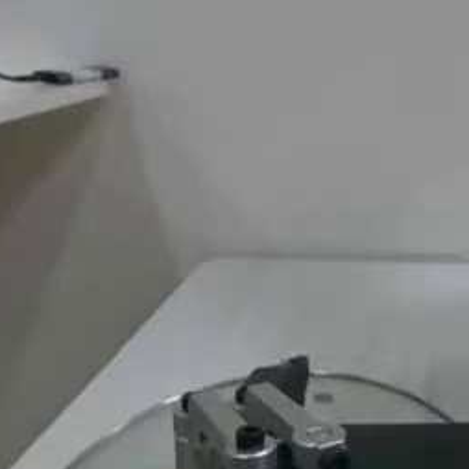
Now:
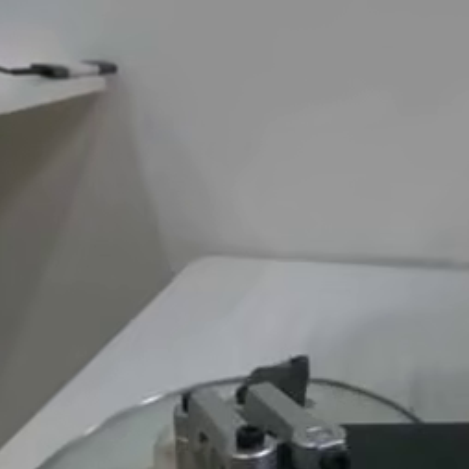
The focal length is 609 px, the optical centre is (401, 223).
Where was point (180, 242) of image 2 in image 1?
[187, 244]
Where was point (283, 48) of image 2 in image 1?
[285, 48]
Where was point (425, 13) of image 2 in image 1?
[426, 8]
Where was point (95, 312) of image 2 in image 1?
[104, 318]
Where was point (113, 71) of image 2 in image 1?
[116, 76]
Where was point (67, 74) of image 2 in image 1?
[70, 80]
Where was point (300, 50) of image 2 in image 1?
[302, 49]
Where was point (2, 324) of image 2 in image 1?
[11, 332]
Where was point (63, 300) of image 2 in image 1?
[72, 306]
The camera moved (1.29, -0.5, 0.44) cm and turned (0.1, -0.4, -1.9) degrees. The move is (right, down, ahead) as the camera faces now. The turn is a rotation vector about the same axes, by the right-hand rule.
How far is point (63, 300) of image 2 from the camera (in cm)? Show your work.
Same point in image 1: (72, 306)
Lens distortion: small
Corrected for the turn = (72, 306) rotated by (-0.1, 0.4, 1.9) degrees = (75, 296)
Shift in x = 75 - 63 = 12 px
Pixels from centre = 75 - 401 = -326 px
Depth = (focal length * move right - pixels from centre * move ahead) / shift = (609 * 1.29 - (-326) * 0.44) / 12 = (785.61 - (-143.44)) / 12 = 929.05 / 12 = 77.4 cm
